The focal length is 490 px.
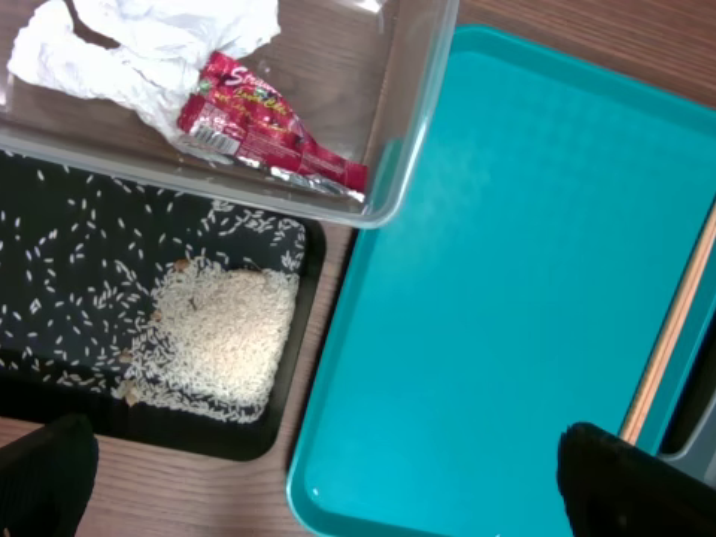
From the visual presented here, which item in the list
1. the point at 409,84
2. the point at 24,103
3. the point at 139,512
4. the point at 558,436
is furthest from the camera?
the point at 558,436

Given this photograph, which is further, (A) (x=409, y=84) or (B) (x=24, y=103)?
(B) (x=24, y=103)

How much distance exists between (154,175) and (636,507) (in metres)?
0.259

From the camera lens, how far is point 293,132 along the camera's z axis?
32.8 cm

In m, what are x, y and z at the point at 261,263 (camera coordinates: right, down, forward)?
(-0.072, -0.004, 0.360)

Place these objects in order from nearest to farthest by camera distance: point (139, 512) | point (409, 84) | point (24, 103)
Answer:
point (409, 84)
point (24, 103)
point (139, 512)

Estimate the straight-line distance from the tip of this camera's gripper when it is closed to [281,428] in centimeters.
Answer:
30.7

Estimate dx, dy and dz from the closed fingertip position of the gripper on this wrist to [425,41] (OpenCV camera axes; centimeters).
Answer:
(4.4, -16.2, 18.0)

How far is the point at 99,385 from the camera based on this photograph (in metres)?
0.354

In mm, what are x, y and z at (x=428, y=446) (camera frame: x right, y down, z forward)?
(59, 149, 407)

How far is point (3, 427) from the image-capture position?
348 mm

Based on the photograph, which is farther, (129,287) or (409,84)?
(129,287)

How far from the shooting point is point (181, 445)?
1.199 ft

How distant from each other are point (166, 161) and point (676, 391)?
1.487 feet

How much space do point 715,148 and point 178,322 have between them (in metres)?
0.449

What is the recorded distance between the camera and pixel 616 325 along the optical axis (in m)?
0.418

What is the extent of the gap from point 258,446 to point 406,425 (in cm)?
12.1

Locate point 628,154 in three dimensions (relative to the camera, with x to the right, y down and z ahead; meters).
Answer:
(0.214, -0.091, 0.395)

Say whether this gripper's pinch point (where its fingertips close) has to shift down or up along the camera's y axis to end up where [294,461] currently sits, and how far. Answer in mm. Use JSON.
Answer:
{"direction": "down", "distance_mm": 119}

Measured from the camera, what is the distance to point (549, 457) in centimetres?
42.7

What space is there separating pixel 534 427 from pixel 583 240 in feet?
0.531

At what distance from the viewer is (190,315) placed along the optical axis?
1.169ft

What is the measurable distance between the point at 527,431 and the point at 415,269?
0.574 ft

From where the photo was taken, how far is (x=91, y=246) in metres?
0.337

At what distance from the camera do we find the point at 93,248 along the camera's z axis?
338 millimetres

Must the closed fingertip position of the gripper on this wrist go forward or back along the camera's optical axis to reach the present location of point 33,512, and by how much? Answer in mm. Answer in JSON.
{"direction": "back", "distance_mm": 20}
